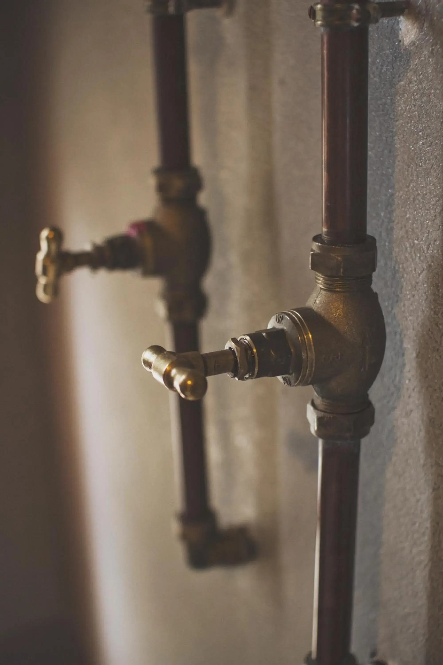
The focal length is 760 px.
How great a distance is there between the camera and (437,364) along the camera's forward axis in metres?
0.52

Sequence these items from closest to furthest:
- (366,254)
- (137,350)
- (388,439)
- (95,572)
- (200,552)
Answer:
(366,254)
(388,439)
(200,552)
(137,350)
(95,572)

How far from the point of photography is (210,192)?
0.84m

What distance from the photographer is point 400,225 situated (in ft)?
1.77

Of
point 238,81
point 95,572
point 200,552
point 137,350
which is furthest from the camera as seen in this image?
point 95,572

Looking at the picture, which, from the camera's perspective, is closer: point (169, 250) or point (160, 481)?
point (169, 250)

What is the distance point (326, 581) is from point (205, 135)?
1.59 feet

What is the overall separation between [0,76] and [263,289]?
30.1 inches

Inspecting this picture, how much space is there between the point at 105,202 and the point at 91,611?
0.81 metres

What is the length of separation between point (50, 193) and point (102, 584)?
704 mm

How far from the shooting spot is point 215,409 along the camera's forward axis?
0.91m

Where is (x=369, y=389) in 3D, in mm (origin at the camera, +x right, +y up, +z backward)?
(110, -42, -565)

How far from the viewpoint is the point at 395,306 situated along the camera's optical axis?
56cm

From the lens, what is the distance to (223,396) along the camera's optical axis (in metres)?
0.88

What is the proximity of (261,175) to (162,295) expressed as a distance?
6.8 inches

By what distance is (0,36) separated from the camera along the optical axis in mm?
1267

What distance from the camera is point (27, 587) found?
4.85 ft

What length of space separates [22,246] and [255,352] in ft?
3.17

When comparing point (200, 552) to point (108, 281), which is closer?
point (200, 552)

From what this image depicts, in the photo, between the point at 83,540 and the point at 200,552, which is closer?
the point at 200,552

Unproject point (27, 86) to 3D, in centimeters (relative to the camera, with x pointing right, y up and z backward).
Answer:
(-32, 40, -125)

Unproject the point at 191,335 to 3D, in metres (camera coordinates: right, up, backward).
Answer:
(-0.03, 0.00, -0.83)

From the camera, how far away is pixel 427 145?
19.6 inches
